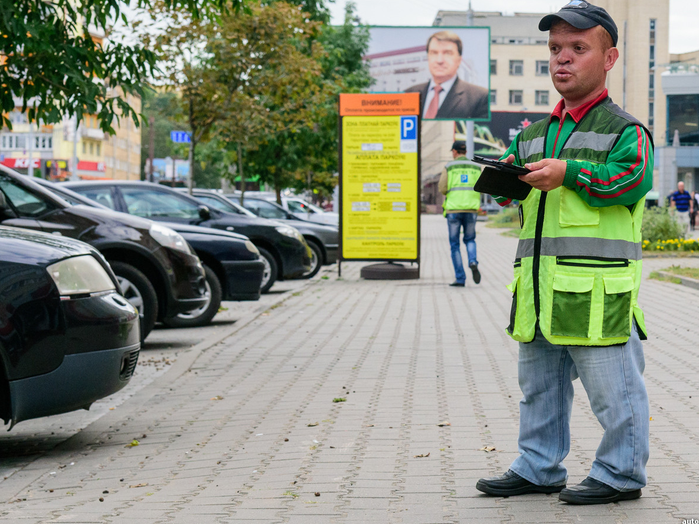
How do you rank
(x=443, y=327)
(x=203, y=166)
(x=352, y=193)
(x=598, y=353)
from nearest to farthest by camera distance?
(x=598, y=353) < (x=443, y=327) < (x=352, y=193) < (x=203, y=166)

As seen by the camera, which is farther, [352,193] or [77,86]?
[352,193]

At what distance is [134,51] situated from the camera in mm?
7461

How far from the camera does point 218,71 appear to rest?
61.0 ft

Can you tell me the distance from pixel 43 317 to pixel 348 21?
2688 centimetres

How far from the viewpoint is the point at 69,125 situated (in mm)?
72034

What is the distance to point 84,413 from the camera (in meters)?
6.36

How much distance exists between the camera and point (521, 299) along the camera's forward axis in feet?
12.1

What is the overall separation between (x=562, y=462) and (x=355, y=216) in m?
12.3

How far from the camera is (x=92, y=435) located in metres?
5.64

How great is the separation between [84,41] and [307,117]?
14.8 metres

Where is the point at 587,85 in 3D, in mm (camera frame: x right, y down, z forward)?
(858, -637, 3569)

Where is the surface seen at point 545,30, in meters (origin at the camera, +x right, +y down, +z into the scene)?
(0.71, -0.84, 3.58)

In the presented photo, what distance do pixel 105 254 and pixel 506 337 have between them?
3.63 m

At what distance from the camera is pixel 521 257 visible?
3.72 metres

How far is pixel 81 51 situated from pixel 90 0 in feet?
1.34

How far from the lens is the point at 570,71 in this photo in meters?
3.54

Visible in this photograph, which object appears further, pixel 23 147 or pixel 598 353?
pixel 23 147

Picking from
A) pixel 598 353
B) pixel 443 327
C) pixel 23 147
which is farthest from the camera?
pixel 23 147

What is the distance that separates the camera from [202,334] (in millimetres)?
10058

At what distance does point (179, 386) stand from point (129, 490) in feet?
9.20

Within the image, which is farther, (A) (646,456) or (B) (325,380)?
(B) (325,380)

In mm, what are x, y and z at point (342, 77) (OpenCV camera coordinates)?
(-201, -5464, 29268)
